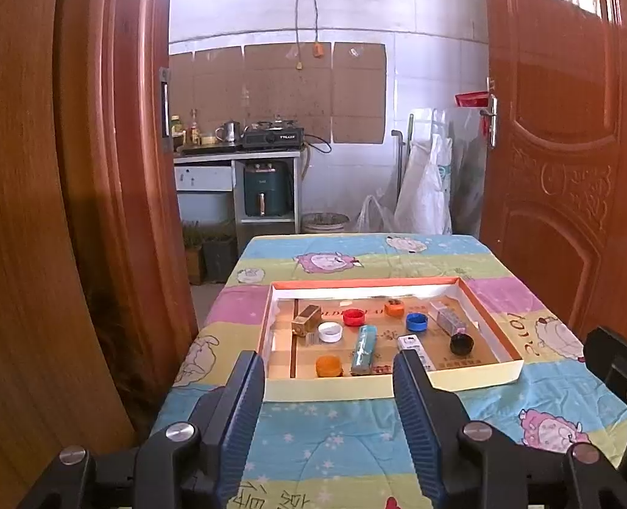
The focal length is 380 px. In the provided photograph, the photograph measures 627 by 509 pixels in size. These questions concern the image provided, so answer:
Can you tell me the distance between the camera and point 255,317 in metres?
0.54

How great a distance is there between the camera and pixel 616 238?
0.60 m

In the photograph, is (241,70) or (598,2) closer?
(598,2)

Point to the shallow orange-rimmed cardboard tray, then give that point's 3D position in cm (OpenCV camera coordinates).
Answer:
(492, 325), at (23.5, 9.3, 44.9)

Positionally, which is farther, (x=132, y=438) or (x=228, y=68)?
(x=228, y=68)

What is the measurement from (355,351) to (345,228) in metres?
1.79

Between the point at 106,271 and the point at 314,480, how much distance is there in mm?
277

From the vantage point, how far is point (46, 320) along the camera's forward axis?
216 millimetres

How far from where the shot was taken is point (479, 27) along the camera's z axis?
200.2 centimetres

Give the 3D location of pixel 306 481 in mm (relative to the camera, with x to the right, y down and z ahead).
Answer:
(-8, 193, 276)

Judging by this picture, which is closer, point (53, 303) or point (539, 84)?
point (53, 303)

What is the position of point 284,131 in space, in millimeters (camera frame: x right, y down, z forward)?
(-152, -626, 1827)

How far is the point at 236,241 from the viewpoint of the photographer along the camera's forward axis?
2.08 metres

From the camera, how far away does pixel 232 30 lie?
6.815 ft

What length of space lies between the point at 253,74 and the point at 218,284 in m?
1.33

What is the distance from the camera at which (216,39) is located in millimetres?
2097

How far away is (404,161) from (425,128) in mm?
272

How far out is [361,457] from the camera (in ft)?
0.99
